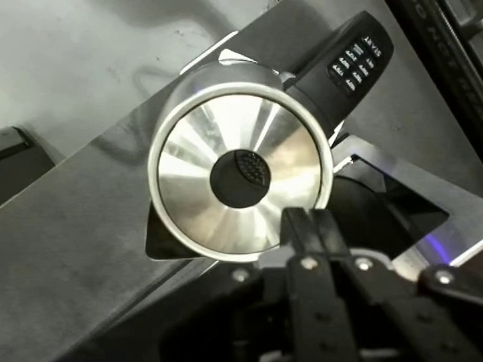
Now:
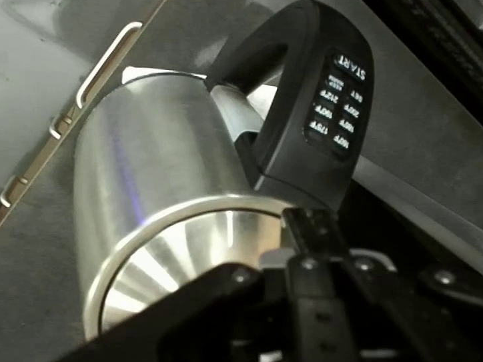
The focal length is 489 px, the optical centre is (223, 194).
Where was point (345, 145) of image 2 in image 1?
[352, 87]
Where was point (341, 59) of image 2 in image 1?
[366, 38]
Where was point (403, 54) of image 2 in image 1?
[439, 103]
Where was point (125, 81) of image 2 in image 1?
[220, 58]
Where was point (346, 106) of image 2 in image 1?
[360, 66]
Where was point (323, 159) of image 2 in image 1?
[335, 91]
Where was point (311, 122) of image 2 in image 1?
[334, 65]
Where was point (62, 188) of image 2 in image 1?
[148, 124]
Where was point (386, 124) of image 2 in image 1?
[412, 156]
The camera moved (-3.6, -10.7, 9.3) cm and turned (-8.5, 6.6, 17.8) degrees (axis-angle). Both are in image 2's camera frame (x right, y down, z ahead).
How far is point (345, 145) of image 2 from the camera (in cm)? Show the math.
Match in image 1: (352, 87)
Lens distortion: small
With the camera's turn undone = (352, 87) rotated by (8.5, -6.6, -17.8) degrees = (248, -15)
Parallax in y = -15 − 145 = -160 px
Pixels from centre = -15 − 194 = -209 px
Depth = (focal length × move down − pixels from centre × move ahead) / parallax = (489 × (-10.7) − (-209) × 9.3) / (-160) = (-5232.3 − (-1943.7)) / (-160) = -3288.6 / (-160) = 20.6 cm
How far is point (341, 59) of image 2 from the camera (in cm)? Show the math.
Match in image 1: (366, 38)
Lens distortion: small
With the camera's turn undone = (366, 38) rotated by (8.5, -6.6, -17.8) degrees = (247, -71)
Parallax in y = -71 − 59 = -130 px
Pixels from centre = -71 − 194 = -265 px
Depth = (focal length × move down − pixels from centre × move ahead) / parallax = (489 × (-10.7) − (-265) × 9.3) / (-130) = (-5232.3 − (-2464.5)) / (-130) = -2767.8 / (-130) = 21.3 cm
